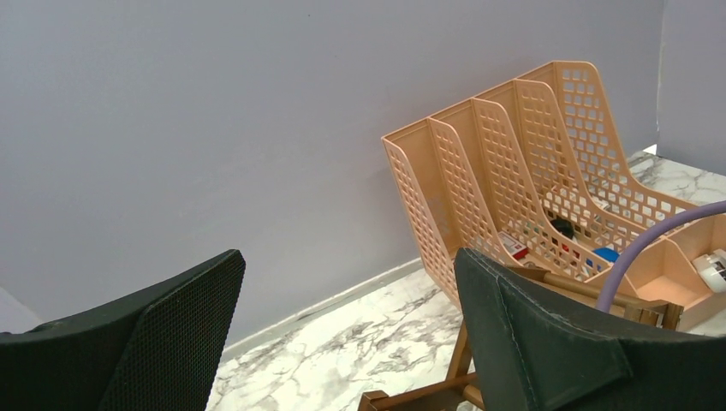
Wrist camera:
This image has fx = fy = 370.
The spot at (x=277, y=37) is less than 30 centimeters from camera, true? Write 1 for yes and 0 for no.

0

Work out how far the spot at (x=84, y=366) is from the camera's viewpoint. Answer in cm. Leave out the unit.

6.4

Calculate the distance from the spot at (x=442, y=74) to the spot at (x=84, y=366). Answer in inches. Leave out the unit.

24.1

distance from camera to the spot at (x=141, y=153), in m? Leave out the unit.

0.521

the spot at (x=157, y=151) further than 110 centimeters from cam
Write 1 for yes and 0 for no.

0

